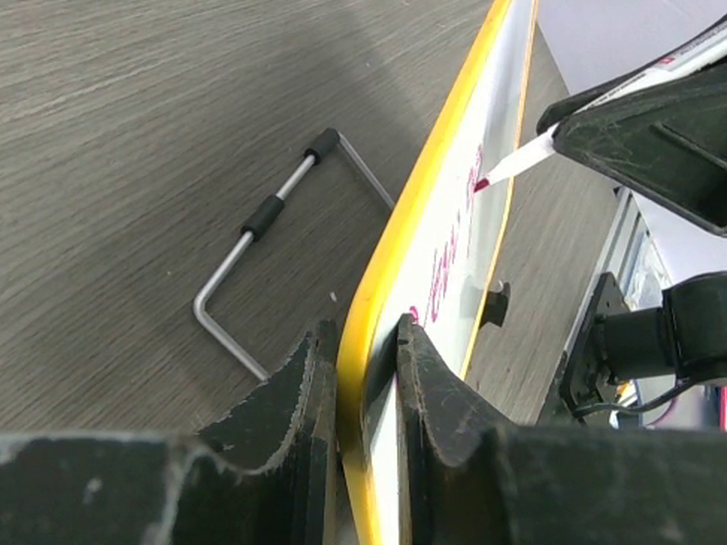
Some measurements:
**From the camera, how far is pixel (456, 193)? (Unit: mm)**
Around 185mm.

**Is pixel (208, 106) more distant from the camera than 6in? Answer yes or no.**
yes

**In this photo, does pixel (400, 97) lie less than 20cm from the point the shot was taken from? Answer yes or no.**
no

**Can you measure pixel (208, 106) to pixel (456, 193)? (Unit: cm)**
Just about 15.9cm.

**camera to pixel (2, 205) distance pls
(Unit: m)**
Looks like 0.210m.

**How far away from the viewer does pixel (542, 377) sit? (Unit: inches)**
The camera is 18.6in from pixel (542, 377).

